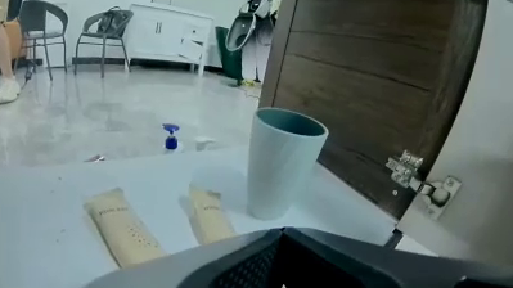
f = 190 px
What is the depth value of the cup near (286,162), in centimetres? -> approximately 18.2 centimetres
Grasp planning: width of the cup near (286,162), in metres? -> approximately 0.066 metres
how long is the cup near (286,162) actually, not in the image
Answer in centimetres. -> approximately 13.5 centimetres
